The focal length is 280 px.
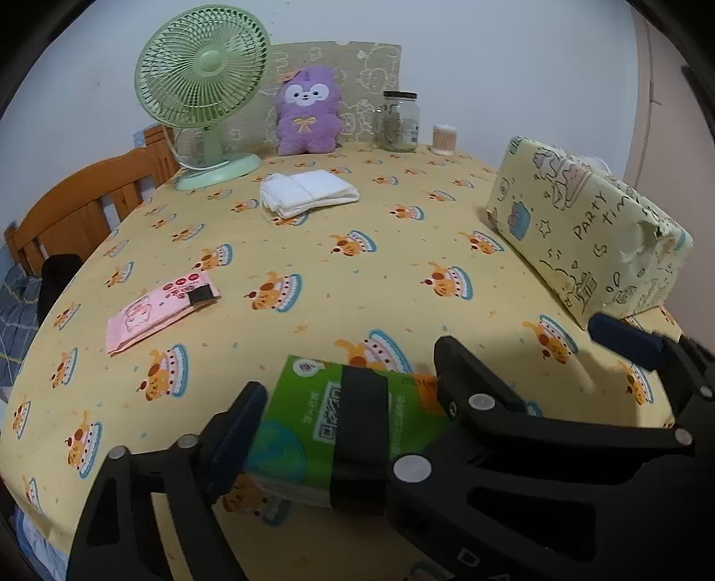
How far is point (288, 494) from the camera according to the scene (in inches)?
3.07

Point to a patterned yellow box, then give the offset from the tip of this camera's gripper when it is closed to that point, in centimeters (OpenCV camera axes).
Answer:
[585, 232], offset (15.1, -8.9, 0.2)

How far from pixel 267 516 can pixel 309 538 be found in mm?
18

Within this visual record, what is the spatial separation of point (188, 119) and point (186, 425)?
16.17 inches

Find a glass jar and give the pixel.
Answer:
(398,121)

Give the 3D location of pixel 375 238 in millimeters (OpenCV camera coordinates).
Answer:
(12, -62, 226)

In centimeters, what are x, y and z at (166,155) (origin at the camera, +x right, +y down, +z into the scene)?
(-47.0, -38.0, 46.2)

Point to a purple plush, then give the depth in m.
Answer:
[308,111], 0.437 m

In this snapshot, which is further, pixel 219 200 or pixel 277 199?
pixel 219 200

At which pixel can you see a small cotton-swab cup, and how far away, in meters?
[445,138], 0.505 meters

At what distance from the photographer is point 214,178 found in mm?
378

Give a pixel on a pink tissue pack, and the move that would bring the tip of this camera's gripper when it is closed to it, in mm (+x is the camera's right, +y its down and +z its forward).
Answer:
[157,313], offset (-134, -34, 16)

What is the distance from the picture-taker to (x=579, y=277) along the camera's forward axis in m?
0.15

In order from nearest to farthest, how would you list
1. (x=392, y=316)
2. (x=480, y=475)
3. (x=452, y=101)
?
(x=480, y=475)
(x=392, y=316)
(x=452, y=101)

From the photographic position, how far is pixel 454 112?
556 millimetres

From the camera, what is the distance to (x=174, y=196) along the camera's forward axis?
0.35 metres

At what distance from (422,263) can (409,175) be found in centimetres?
24.2

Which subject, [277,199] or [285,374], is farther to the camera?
[277,199]

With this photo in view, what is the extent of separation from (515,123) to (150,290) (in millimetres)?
923

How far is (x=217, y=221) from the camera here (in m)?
0.26

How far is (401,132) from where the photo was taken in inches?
19.28

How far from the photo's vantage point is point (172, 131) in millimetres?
439

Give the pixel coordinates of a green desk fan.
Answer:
[205, 103]
